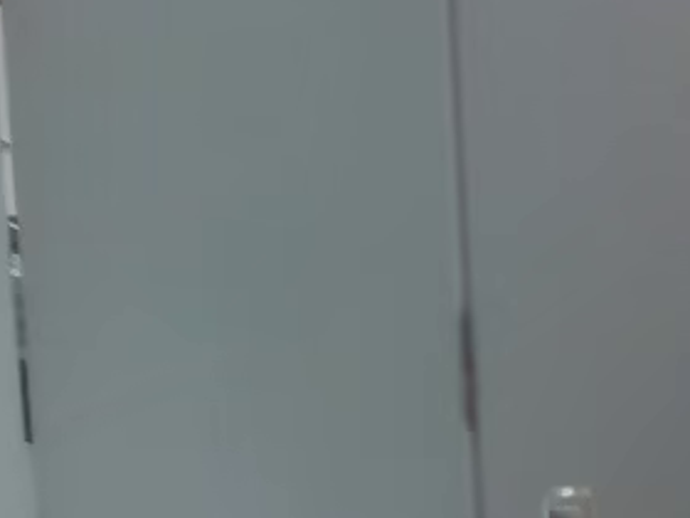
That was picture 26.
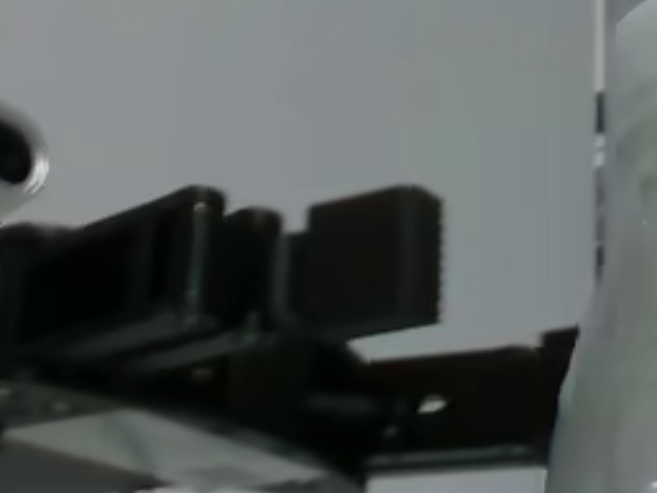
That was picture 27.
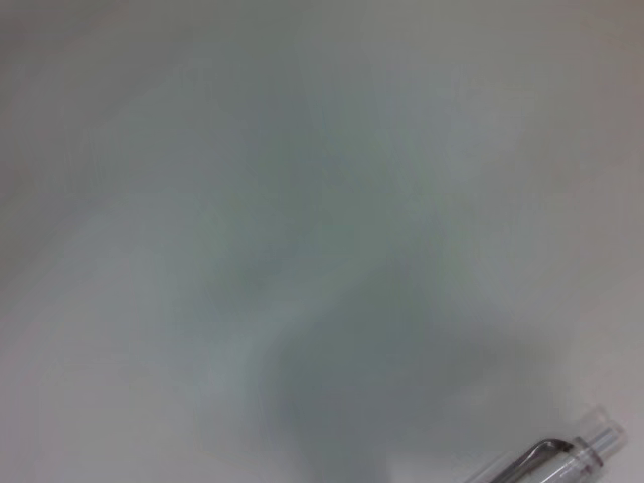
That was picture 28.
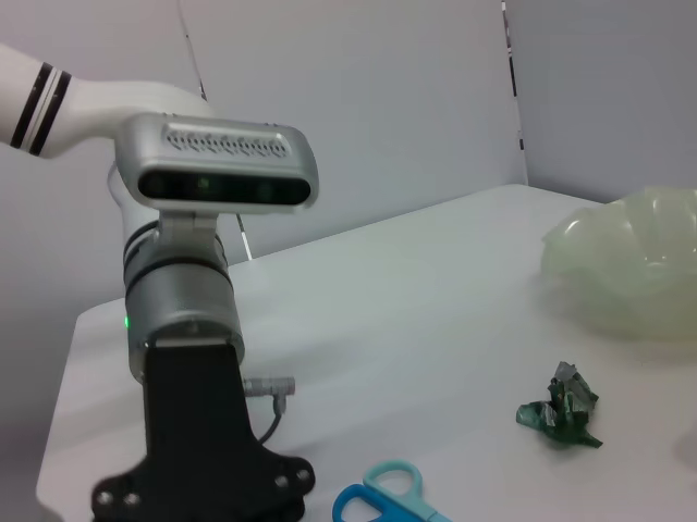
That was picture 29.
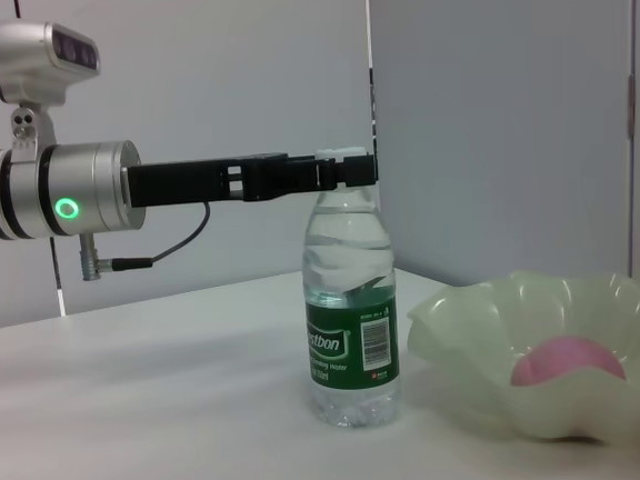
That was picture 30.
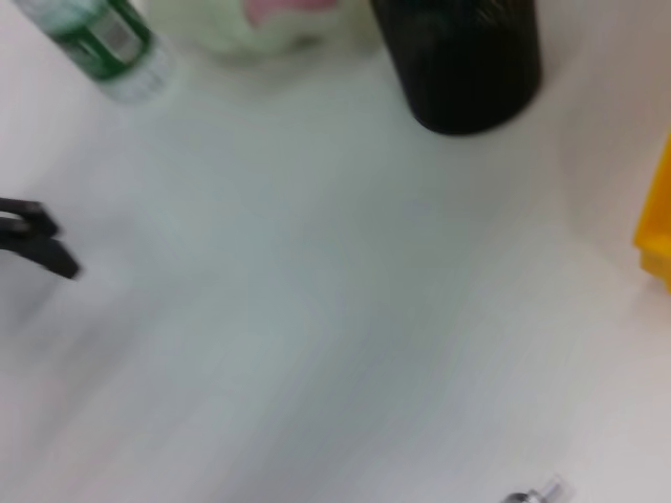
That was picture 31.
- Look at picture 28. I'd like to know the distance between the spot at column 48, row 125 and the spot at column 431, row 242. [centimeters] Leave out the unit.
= 13.6
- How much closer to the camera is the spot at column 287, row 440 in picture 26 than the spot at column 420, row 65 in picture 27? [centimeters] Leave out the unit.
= 13.6
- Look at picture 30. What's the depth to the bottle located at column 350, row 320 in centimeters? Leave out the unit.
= 41.5
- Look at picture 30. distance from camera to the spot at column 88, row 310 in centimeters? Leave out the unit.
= 76.8
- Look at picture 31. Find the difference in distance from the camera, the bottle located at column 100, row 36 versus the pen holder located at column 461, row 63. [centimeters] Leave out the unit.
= 11.2
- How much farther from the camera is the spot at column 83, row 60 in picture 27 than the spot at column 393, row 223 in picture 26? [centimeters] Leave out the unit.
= 15.2
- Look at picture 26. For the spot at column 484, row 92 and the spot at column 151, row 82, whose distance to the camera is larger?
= spot at column 151, row 82
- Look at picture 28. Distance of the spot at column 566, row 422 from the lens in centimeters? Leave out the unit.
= 19.3
